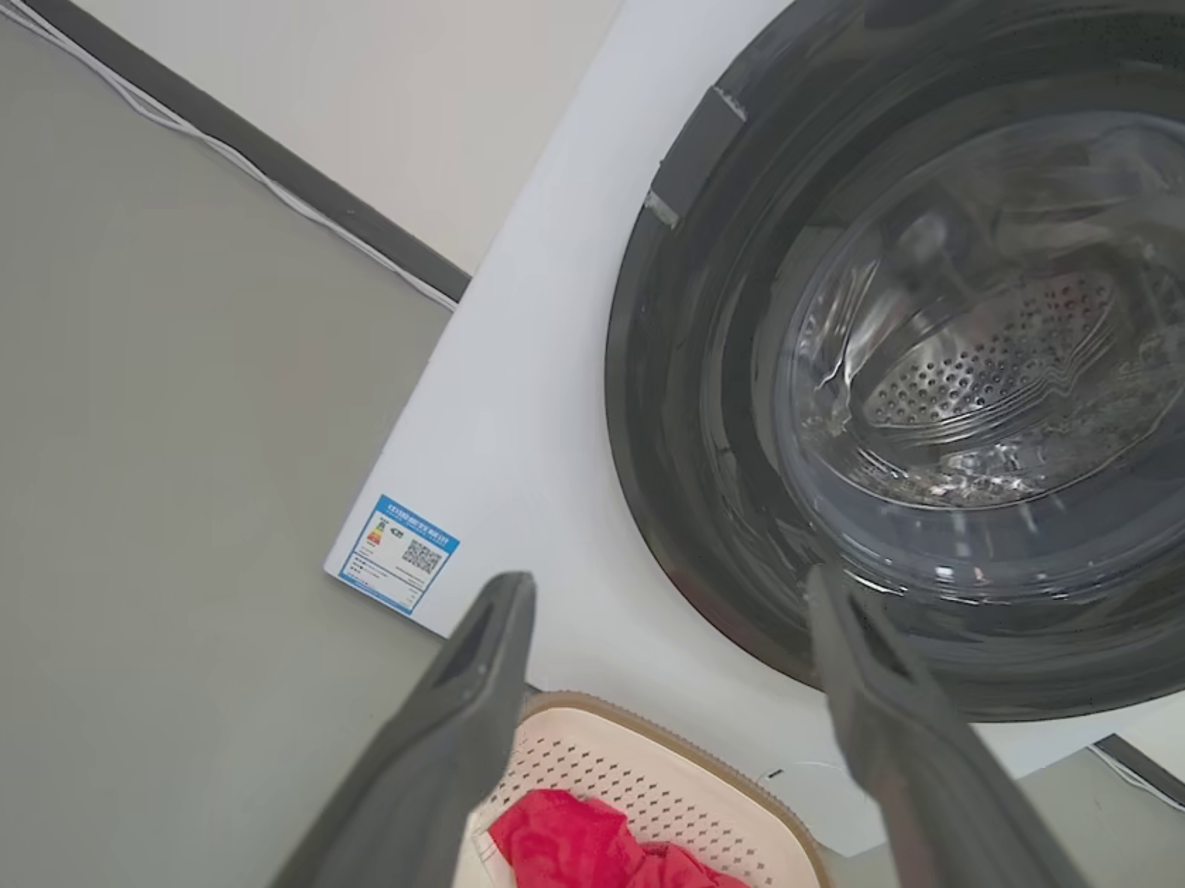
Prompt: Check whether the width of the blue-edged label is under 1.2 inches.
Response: no

